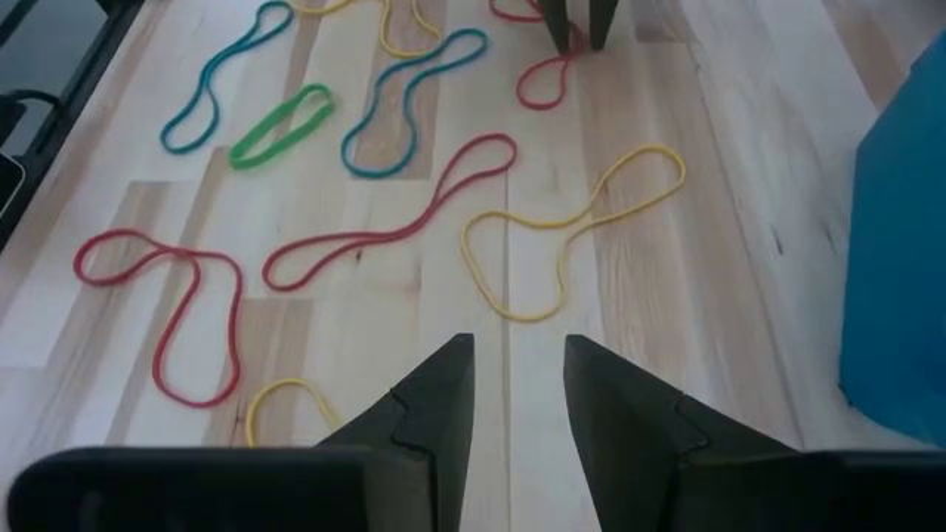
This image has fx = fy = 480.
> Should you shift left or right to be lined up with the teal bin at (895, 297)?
Right
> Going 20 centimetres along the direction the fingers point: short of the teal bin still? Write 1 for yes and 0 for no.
0
